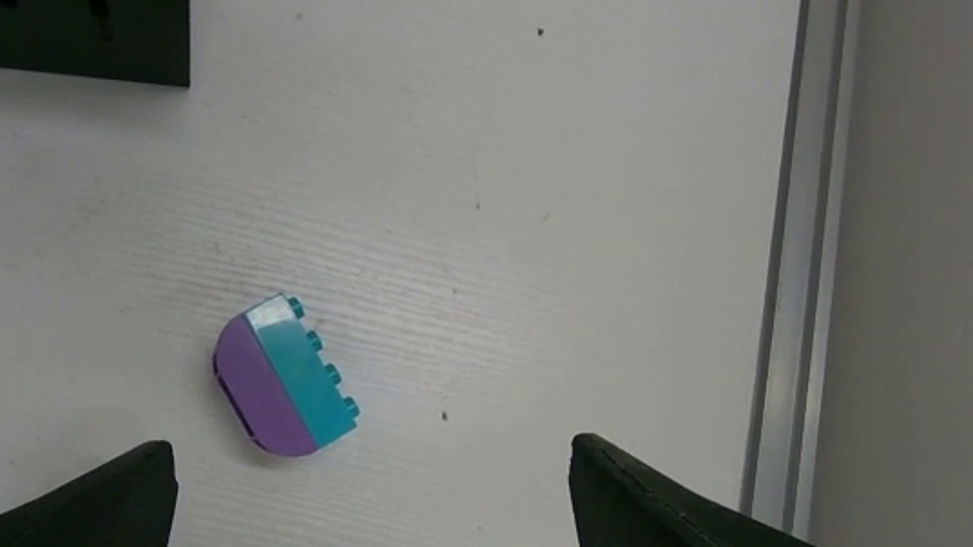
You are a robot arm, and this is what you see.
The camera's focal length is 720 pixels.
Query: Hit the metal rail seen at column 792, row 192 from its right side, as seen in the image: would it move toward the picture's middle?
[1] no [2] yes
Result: 2
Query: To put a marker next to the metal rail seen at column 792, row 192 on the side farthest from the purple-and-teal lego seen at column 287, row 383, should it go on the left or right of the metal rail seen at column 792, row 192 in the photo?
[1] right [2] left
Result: 1
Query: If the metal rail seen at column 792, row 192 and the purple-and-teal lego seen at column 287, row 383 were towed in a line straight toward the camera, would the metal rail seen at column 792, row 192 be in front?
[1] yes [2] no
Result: 2
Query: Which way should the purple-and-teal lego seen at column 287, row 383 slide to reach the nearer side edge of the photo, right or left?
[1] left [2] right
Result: 1
